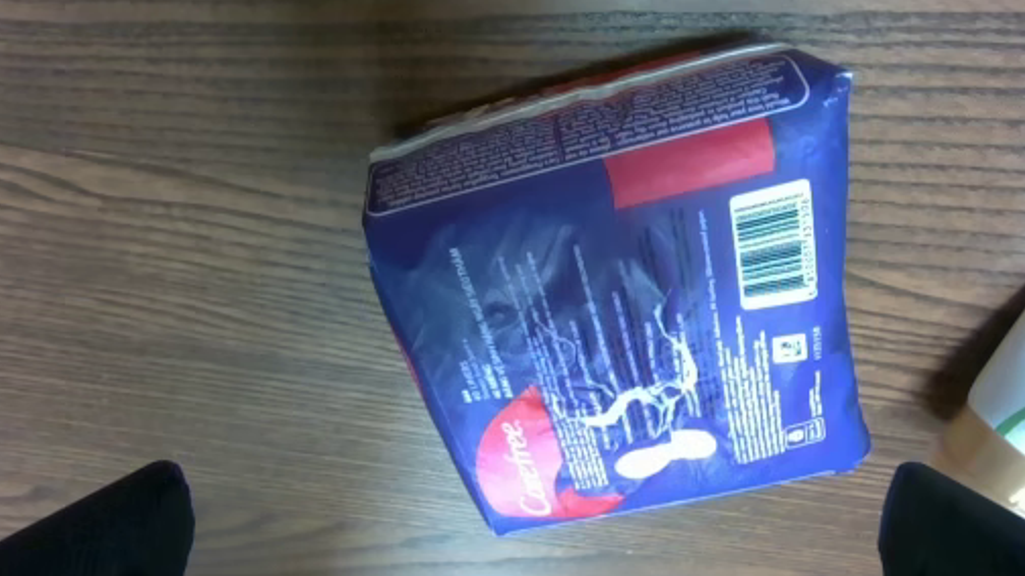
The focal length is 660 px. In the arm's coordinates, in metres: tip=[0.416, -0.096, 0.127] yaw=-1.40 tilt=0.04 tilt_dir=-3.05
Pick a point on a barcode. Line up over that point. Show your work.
Barcode: pixel (771, 212)
Going straight down, the gripper lands at: (521, 259)
Gap right in the picture ≈ 0.059 m
Gap up in the picture ≈ 0.012 m
Picture right, in the arm's axes = (cos(yaw), sin(yaw)) = (cos(-1.40), sin(-1.40)) = (0.170, -0.985)
Picture up, in the arm's axes = (-sin(yaw), cos(yaw)) = (0.985, 0.170)
Move = gap right × picture right + gap up × picture up = 0.059 × (0.170, -0.985) + 0.012 × (0.985, 0.170) = (0.022, -0.056) m
Goal = tip + move = (0.416, -0.096) + (0.022, -0.056) = (0.438, -0.152) m
Distance to move = √(0.022² + (-0.056)²) = 0.060 m
Lined up before moving (within 0.02 m)? 0.060 ≥ 0.02, so no
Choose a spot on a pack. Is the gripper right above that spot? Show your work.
Pack: pixel (605, 220)
Going straight down, the gripper lands at: (521, 259)
Gap right in the picture ≈ 0.020 m
Gap up in the picture ≈ 0.011 m
Picture right, in the arm's axes = (cos(yaw), sin(yaw)) = (cos(-1.40), sin(-1.40)) = (0.170, -0.985)
Picture up, in the arm's axes = (-sin(yaw), cos(yaw)) = (0.985, 0.170)
Move = gap right × picture right + gap up × picture up = 0.020 × (0.170, -0.985) + 0.011 × (0.985, 0.170) = (0.014, -0.018) m
Goal = tip + move = (0.416, -0.096) + (0.014, -0.018) = (0.430, -0.114) m
Distance to move = √(0.014² + (-0.018)²) = 0.023 m
Lined up (within 0.02 m)? 0.023 ≥ 0.02, so no
